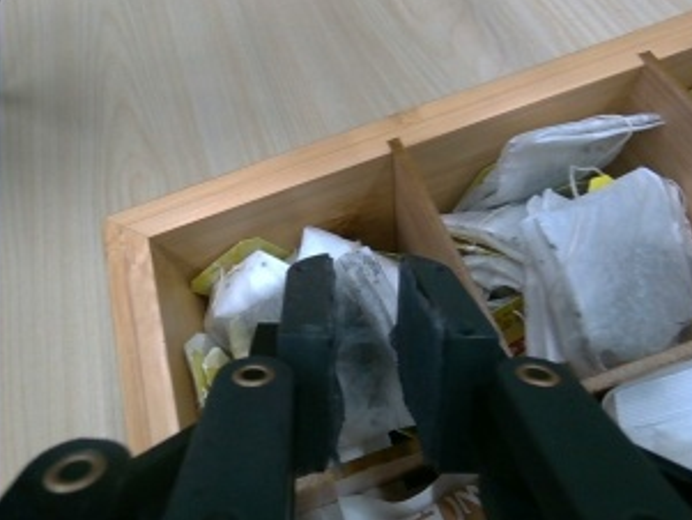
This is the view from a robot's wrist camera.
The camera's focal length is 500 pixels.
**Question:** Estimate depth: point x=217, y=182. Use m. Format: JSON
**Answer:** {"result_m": 0.130}

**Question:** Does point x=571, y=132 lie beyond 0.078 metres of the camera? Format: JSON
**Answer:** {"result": true}

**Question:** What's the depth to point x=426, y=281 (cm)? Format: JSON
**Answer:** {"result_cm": 8.5}

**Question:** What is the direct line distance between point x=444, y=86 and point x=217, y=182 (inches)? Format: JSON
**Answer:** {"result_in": 5.7}

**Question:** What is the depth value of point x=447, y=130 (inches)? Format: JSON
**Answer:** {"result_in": 5.1}

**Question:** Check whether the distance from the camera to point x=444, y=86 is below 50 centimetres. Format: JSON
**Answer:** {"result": true}

